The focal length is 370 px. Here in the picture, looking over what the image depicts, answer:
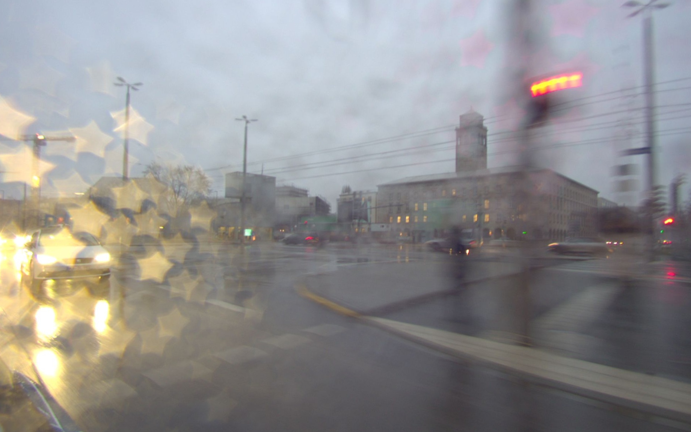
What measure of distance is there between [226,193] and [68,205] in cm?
6918

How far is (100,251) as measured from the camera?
35.6 feet

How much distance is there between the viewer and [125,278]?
1103 cm

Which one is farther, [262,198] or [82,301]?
[262,198]

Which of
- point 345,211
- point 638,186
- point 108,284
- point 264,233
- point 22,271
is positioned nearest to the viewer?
point 638,186

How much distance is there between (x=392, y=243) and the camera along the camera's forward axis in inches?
2555

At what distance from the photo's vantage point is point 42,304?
32.9 ft

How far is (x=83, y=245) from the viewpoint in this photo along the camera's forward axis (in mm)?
11465

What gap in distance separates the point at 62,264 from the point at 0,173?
80.5 feet

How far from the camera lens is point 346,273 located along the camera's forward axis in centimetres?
1143

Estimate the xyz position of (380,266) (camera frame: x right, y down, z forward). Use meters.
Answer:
(1.25, 1.78, 13.59)

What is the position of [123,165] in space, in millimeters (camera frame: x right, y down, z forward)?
(-19942, -4368, 33394)

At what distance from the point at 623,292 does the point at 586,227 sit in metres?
1.01

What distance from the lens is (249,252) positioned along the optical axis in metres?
39.1

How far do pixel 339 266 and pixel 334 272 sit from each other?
2957 millimetres

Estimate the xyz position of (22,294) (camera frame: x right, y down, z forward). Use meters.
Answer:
(-8.59, 2.02, 9.87)

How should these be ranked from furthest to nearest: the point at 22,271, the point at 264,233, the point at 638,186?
the point at 264,233 > the point at 22,271 > the point at 638,186

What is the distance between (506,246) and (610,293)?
44.4 m

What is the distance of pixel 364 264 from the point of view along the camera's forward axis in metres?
15.9

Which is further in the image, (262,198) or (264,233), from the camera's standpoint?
(262,198)

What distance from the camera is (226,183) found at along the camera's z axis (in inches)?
3058

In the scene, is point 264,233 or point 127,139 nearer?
point 127,139

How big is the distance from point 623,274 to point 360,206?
1973 inches
